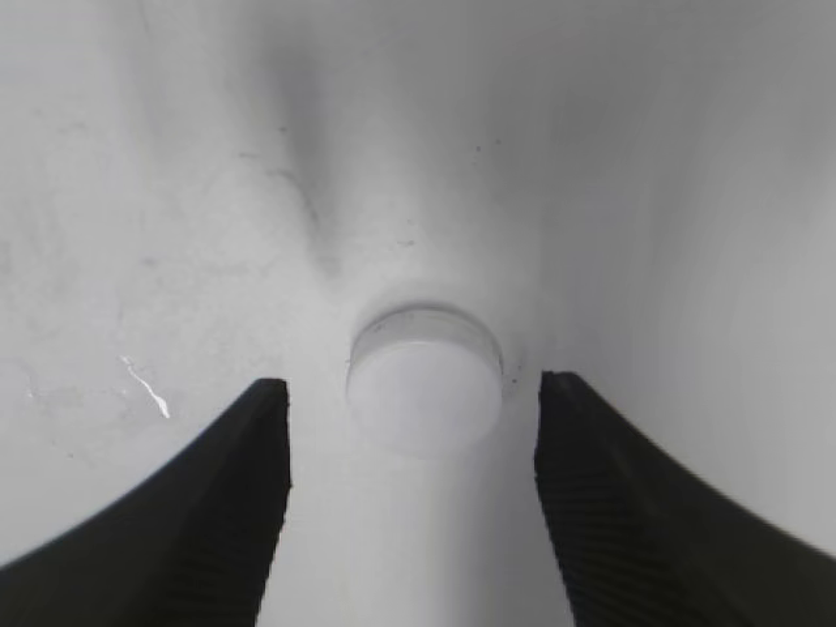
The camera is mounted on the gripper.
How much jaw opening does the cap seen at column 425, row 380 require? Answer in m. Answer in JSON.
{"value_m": 0.038}
